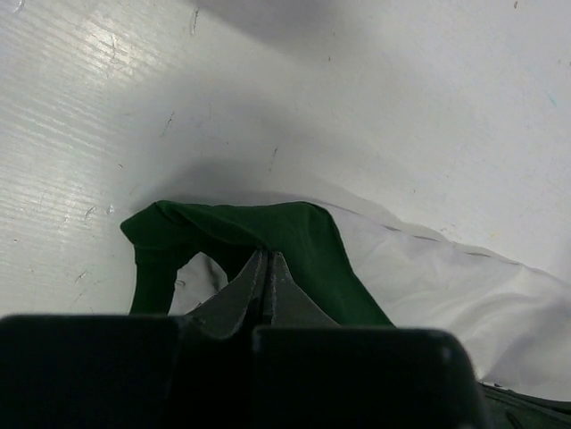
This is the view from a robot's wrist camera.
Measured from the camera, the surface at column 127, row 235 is 20.3 centimetres away.
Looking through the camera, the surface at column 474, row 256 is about 31.0 centimetres away.
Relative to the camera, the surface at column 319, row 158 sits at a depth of 23.3 centimetres.
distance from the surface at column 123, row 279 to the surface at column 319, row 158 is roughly 14.6 centimetres
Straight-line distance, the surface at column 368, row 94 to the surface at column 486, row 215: 16.3 centimetres.
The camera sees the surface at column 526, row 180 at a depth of 30.7 centimetres.
